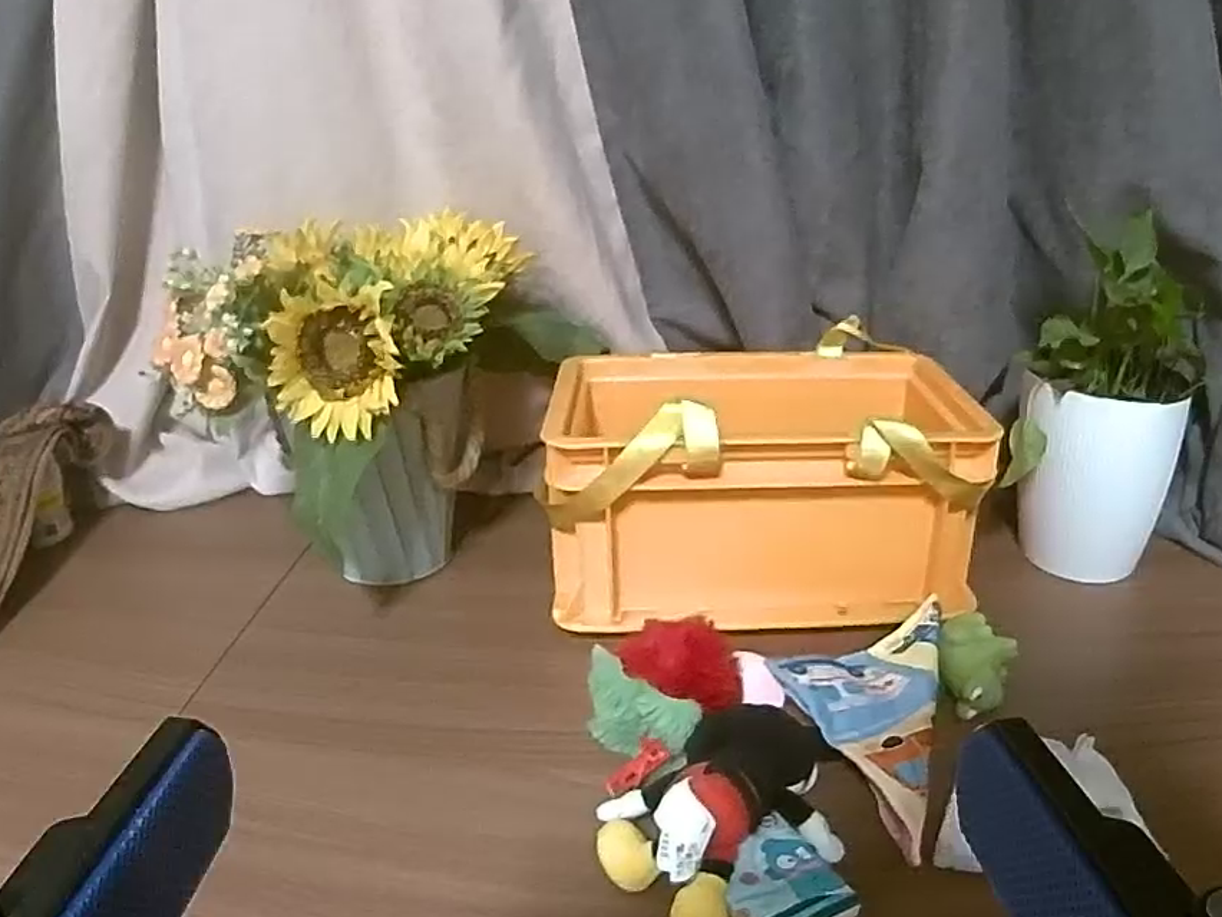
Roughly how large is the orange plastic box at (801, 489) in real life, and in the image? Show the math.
Real size ≈ 27.6 cm
Edges: (542, 496), (985, 485)
Size in the image = √((985 − 542)² + (496 − 485)²) = 443 px
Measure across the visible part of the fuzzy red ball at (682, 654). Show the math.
Real size ≈ 6.2 cm
Edges: (638, 632), (741, 683)
Size in the image = √((741 − 638)² + (683 − 632)²) = 115 px
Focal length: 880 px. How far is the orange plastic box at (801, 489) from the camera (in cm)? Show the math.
Depth = focal length × real size ÷ size in the image = 880 × 27.6 ÷ 443 = 54.8 cm
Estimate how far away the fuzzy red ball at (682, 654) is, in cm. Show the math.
Depth = focal length × real size ÷ size in the image = 880 × 6.2 ÷ 115 = 47.4 cm
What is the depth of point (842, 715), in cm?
43.9
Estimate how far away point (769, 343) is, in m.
0.719
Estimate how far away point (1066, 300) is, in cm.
68.5
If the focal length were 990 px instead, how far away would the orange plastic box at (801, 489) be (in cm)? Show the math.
Depth = focal length × real size ÷ size in the image = 990 × 27.6 ÷ 443 = 61.7 cm
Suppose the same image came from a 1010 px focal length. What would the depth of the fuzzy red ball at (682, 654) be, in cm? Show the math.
Depth = focal length × real size ÷ size in the image = 1010 × 6.2 ÷ 115 = 54.5 cm
